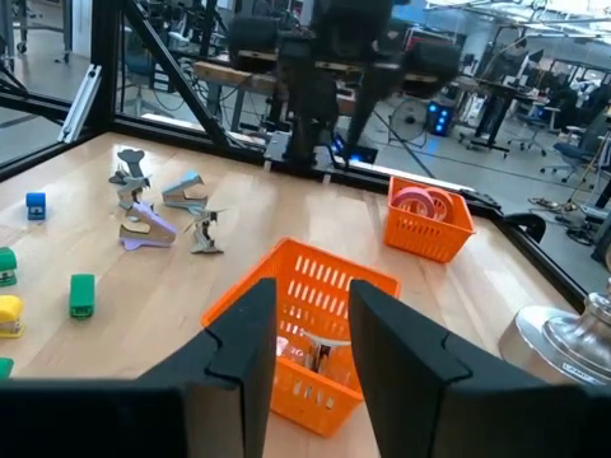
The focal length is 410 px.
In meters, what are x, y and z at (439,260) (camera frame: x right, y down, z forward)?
(0.173, 0.040, 0.547)

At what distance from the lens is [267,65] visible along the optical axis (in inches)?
14.05

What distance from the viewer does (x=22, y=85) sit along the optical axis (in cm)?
71.1

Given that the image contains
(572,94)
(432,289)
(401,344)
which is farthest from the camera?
(572,94)

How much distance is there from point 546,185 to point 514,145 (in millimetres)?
505

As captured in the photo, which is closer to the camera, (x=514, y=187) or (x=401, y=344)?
(x=401, y=344)

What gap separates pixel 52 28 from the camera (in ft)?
11.162

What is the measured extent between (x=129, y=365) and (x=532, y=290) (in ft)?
1.615

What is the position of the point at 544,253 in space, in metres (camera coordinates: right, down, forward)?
(0.352, 0.037, 0.631)

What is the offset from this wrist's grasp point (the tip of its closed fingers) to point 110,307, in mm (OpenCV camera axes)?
(-161, 45, 212)

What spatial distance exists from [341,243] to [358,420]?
0.270m

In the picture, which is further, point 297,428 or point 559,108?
point 559,108

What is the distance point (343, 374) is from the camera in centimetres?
31.8

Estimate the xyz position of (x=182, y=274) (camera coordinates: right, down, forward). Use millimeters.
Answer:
(-118, 43, 385)

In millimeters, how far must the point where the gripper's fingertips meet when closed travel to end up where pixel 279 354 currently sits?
228

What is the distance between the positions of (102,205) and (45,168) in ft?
0.426

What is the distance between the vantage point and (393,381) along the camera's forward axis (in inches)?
2.96

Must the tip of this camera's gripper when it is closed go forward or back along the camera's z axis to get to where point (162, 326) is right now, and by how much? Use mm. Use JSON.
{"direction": "forward", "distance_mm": 208}

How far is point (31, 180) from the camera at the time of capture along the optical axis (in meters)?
0.481

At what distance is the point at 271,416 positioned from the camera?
0.269m

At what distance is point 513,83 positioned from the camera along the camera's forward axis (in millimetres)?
3843

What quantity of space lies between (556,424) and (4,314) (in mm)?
315

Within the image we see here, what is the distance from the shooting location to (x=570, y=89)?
3825mm

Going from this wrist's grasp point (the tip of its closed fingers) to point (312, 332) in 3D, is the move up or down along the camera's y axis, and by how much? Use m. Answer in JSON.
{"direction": "down", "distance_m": 0.071}

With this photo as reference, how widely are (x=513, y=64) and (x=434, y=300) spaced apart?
4.062 meters

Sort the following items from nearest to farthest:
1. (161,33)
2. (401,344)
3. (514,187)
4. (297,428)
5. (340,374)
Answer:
(401,344), (297,428), (340,374), (161,33), (514,187)

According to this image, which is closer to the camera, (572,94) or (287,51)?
(287,51)
